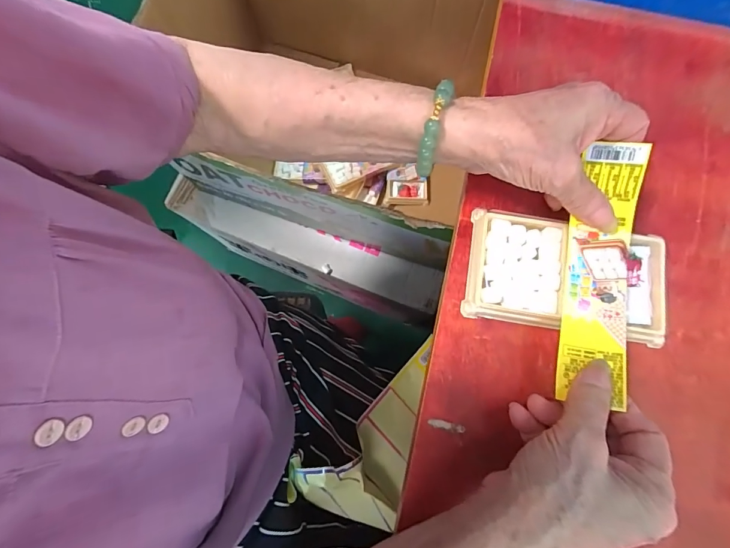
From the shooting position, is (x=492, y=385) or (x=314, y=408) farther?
(x=314, y=408)

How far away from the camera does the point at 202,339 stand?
0.249 metres

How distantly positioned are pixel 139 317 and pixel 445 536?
0.204 metres

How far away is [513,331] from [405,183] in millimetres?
439

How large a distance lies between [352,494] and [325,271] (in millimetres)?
356

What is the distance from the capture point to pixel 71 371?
0.604ft

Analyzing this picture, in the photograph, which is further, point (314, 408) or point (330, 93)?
point (314, 408)

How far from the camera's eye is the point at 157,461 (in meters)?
0.228

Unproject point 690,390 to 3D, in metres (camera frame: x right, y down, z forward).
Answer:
(0.222, 0.079, 0.249)

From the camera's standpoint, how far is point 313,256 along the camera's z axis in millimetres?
654

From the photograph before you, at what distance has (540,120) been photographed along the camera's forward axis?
0.204 metres

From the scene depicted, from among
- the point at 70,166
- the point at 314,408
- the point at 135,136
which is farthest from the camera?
the point at 314,408

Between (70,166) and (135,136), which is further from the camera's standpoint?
(135,136)

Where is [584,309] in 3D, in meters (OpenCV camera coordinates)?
(0.141, 0.022, 0.234)

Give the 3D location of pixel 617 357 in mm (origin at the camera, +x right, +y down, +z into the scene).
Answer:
(154, 51, 223)

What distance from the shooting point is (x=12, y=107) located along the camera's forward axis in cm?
16.5

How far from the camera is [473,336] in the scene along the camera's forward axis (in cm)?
25.8

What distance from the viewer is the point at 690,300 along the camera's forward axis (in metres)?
0.261

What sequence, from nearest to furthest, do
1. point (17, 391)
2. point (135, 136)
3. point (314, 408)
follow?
point (17, 391) → point (135, 136) → point (314, 408)

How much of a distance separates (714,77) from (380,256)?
1.498 ft

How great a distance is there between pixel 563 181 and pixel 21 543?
32.6 centimetres

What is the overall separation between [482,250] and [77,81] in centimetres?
25.2

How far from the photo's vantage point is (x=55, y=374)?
0.178 meters
